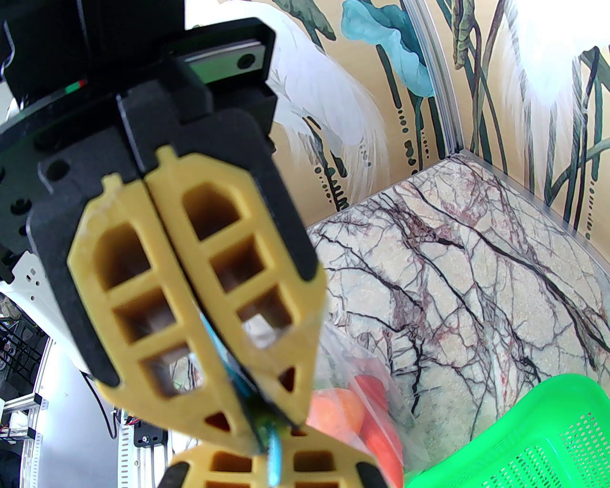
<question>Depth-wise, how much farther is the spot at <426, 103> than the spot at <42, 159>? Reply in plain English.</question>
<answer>52.8 cm, approximately.</answer>
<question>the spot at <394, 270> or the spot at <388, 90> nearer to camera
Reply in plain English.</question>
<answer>The spot at <394, 270>, by the look of it.</answer>
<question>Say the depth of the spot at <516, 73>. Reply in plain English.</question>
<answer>32.2 cm.</answer>
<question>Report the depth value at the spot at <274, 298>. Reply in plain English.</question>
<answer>Estimated at 6.7 cm.</answer>
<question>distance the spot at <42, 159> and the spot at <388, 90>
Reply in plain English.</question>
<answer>About 64.8 cm.</answer>
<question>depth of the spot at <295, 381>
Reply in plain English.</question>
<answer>About 6.4 cm from the camera.</answer>
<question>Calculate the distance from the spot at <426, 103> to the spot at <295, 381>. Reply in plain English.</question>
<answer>Estimated: 70.2 cm.</answer>
